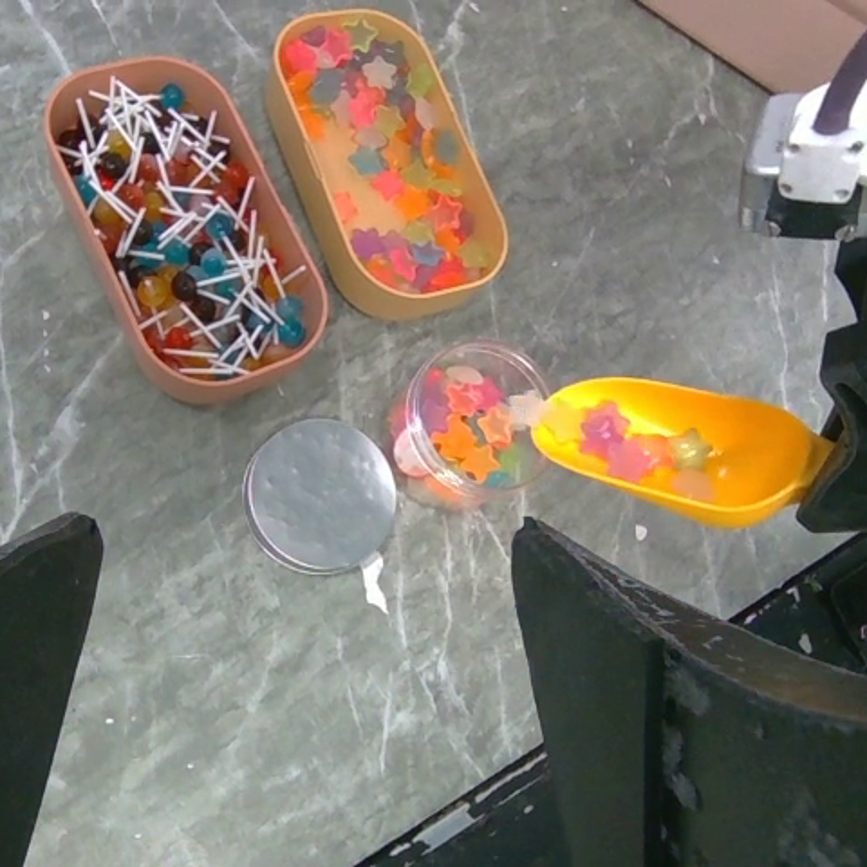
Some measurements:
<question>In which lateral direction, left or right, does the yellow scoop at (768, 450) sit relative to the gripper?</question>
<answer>right</answer>
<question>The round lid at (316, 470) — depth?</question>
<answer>424 mm</answer>
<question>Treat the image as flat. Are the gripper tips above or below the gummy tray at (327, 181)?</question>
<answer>below</answer>
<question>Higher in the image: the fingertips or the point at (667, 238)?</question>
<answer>the point at (667, 238)</answer>
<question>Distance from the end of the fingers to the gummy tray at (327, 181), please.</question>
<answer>370 mm</answer>
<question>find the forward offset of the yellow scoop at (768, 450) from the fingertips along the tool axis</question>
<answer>129 mm</answer>
